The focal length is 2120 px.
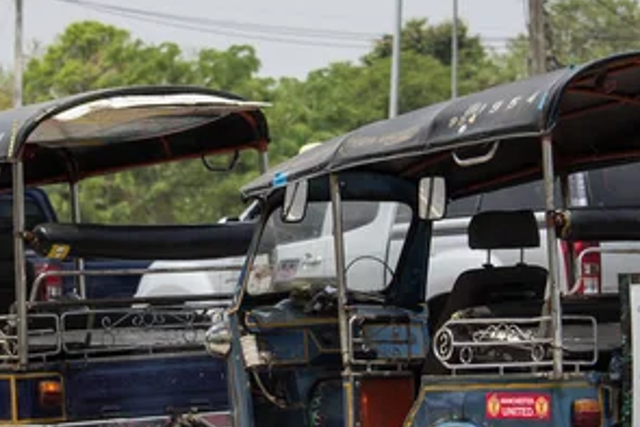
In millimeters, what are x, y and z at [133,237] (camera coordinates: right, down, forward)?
(-1013, 129, 11509)

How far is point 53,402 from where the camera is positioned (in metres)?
11.2

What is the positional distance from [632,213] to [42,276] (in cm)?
357

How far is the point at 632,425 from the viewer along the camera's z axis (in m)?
8.88

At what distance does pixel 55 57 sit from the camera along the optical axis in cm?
6880

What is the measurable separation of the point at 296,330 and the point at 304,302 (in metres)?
0.16

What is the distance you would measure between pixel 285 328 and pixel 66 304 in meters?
1.41

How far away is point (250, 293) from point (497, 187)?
1.49 meters

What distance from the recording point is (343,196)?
10.6 meters

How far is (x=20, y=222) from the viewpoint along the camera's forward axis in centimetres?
1125

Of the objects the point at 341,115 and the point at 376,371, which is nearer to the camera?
the point at 376,371

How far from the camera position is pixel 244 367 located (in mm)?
10742

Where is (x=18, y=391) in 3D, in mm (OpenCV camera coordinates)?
(-1588, 937, 11134)

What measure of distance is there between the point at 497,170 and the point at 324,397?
1.49 metres

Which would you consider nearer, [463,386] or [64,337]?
[463,386]

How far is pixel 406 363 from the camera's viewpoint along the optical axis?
10.3 m

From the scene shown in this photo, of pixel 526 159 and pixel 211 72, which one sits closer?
pixel 526 159

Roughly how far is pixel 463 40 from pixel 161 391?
69.2 m

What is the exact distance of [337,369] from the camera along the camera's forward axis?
10853mm

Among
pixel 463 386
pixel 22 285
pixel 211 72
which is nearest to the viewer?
pixel 463 386

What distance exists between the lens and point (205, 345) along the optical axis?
459 inches

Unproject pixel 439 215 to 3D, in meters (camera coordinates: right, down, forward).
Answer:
(0.57, 0.01, 10.18)

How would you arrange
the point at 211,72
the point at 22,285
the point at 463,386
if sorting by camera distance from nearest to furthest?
the point at 463,386 < the point at 22,285 < the point at 211,72
